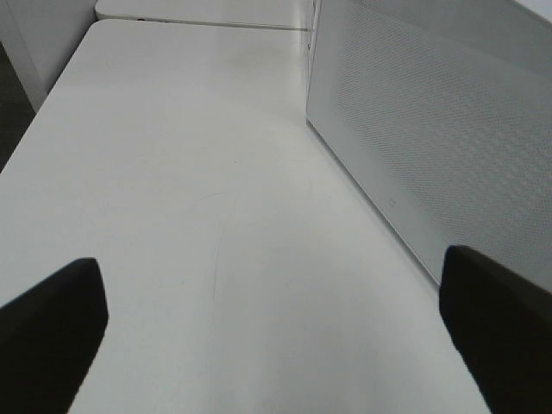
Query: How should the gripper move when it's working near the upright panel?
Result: Slowly, without bumping or scraping it.
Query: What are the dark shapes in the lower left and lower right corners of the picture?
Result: They look like the two fingers of the gripper.
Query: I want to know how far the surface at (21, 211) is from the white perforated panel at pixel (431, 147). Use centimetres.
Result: 39.5 cm
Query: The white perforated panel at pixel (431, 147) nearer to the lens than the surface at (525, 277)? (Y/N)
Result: N
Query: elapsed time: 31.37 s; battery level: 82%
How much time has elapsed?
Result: The elapsed time is 31.37 s.
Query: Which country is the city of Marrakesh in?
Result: Marrakesh is in Morocco.
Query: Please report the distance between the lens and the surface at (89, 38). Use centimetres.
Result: 65.0 cm
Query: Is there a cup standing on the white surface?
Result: No, there isn't.
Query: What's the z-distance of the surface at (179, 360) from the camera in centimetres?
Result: 34.1 cm
